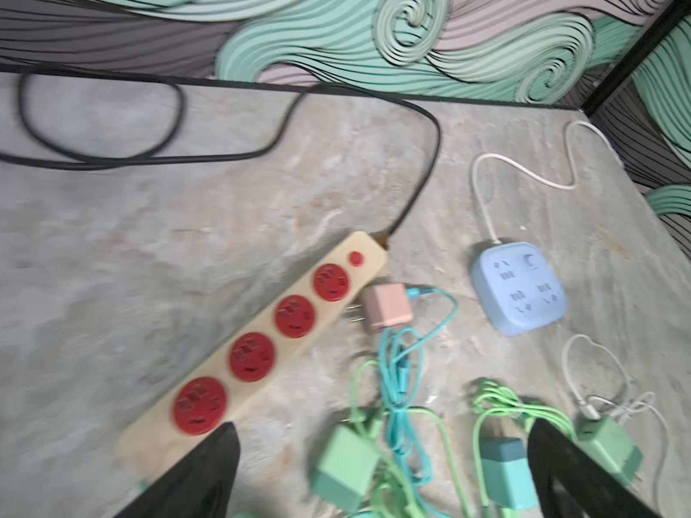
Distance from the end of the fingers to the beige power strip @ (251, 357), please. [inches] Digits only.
6.9
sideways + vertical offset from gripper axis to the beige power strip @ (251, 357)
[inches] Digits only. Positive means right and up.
[-4.2, -3.2]
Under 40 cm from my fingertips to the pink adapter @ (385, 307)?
Yes
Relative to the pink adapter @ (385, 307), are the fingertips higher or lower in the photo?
Lower
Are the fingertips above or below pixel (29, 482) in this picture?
Above
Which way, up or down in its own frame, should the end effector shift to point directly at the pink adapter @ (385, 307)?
down
